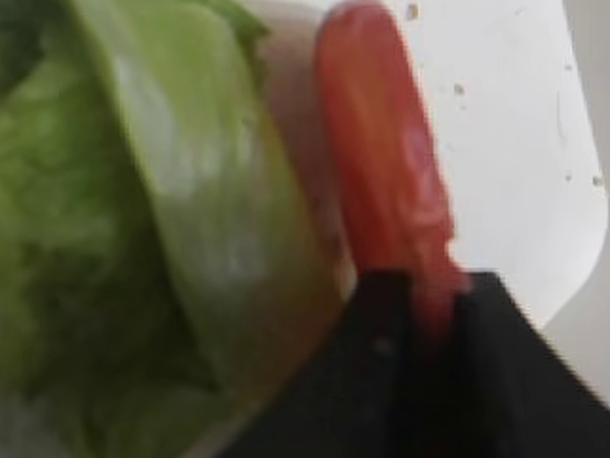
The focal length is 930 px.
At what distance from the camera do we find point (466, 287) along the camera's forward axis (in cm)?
10.9

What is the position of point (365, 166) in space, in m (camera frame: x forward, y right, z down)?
(0.110, 0.007, -0.007)

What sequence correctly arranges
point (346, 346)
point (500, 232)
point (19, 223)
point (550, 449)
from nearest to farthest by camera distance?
point (550, 449)
point (346, 346)
point (19, 223)
point (500, 232)

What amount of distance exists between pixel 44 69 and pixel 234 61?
23 millimetres

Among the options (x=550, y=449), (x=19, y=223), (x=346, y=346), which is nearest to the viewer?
(x=550, y=449)

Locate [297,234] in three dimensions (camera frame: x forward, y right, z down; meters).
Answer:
(0.128, -0.001, 0.001)

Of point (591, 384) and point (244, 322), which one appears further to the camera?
point (591, 384)

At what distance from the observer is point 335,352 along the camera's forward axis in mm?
96

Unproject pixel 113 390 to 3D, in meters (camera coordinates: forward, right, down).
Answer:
(0.134, -0.025, 0.021)

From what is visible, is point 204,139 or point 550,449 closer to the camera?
point 550,449

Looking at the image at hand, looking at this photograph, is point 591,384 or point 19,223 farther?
point 591,384

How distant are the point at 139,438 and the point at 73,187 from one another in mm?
37

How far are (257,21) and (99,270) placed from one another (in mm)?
44

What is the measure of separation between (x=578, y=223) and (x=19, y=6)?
0.504 ft

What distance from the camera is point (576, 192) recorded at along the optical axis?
229 millimetres

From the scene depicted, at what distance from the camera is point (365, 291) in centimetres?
11.0

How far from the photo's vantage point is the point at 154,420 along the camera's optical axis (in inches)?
5.41

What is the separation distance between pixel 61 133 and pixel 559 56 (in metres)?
0.128

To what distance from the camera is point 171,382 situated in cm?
13.6

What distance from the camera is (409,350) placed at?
0.361 feet

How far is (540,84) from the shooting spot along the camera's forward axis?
0.682ft

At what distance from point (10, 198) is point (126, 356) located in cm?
2.7

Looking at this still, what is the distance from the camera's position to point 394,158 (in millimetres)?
108
